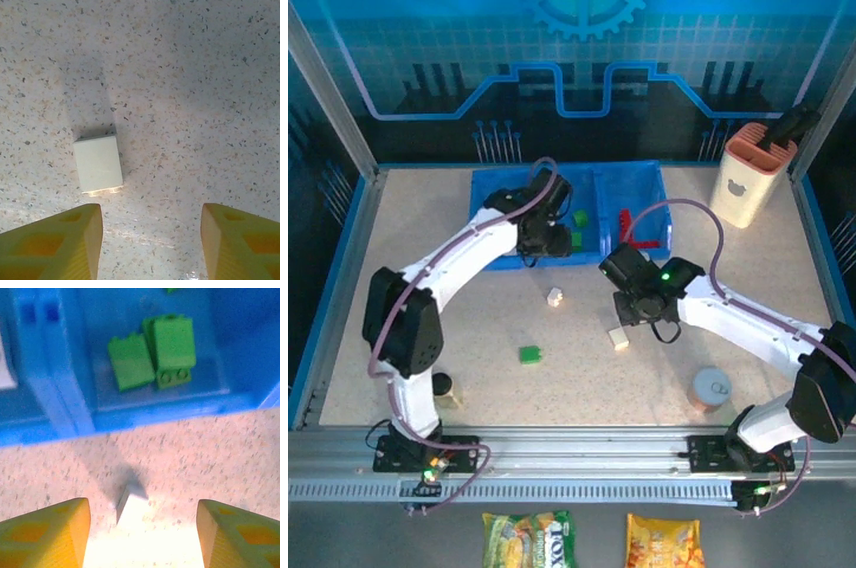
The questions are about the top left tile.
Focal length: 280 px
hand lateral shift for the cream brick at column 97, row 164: 38 mm left
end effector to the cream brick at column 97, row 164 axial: 95 mm
